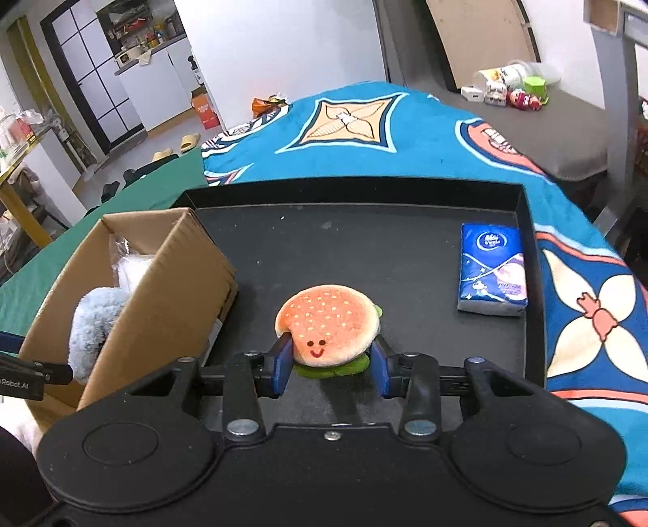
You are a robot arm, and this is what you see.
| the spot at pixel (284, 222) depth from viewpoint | 0.322 m |
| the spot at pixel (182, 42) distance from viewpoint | 1.741 m |
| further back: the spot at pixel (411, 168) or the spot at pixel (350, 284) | the spot at pixel (411, 168) |
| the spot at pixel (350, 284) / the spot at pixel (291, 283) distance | 0.054 m |
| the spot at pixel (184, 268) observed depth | 0.198 m |
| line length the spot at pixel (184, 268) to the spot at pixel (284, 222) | 0.144 m |
